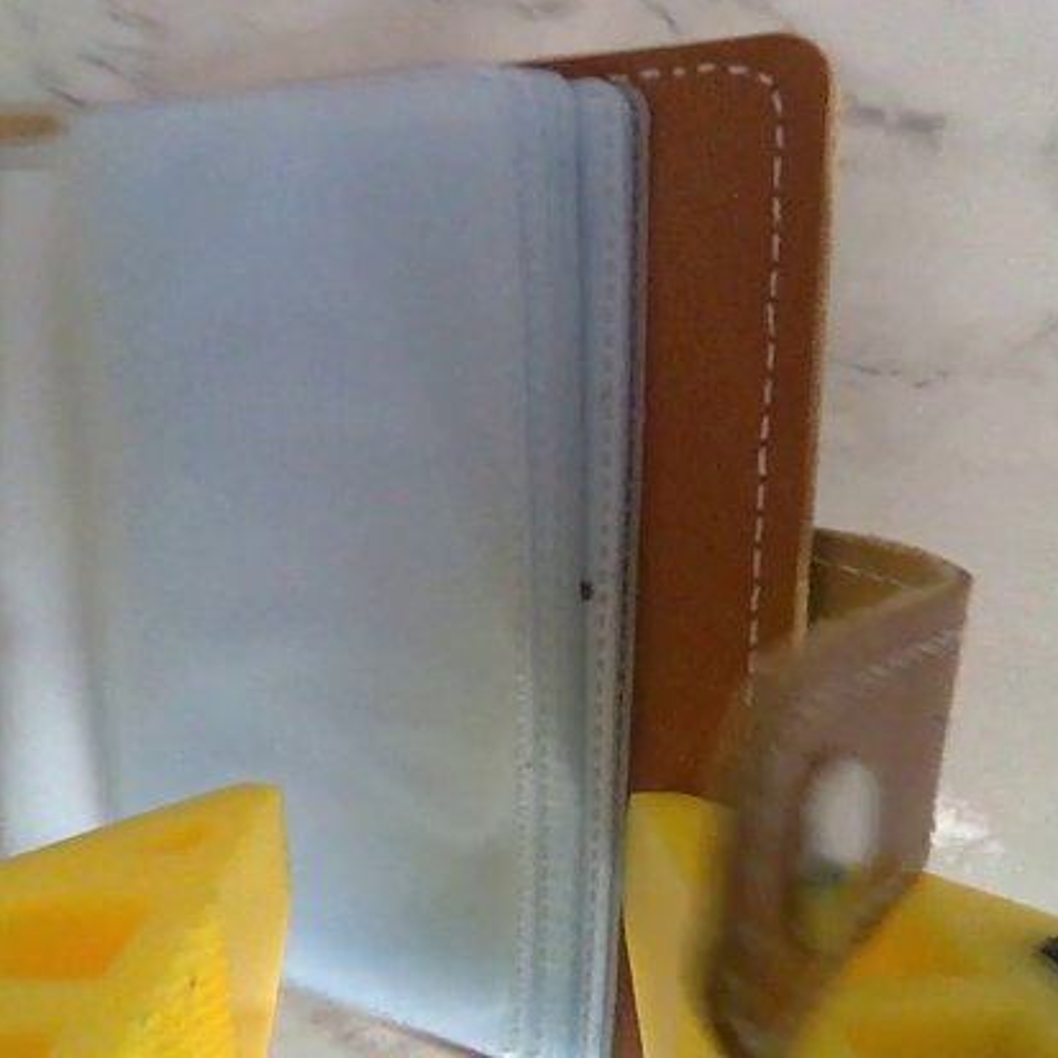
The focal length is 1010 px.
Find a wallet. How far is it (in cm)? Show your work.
Position in the image: (334, 441)
Endpoints: (277, 88), (354, 1004)
Size in the image = sqrt((354 - 277)^2 + (1004 - 88)^2) = 919 px
Actual size ≈ 9.7 cm
Distance = focal length * actual size / size in the image = 1010 * 9.7 / 919 = 10.7 cm
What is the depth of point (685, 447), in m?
0.089
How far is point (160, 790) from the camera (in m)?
0.115
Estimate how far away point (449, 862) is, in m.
0.102
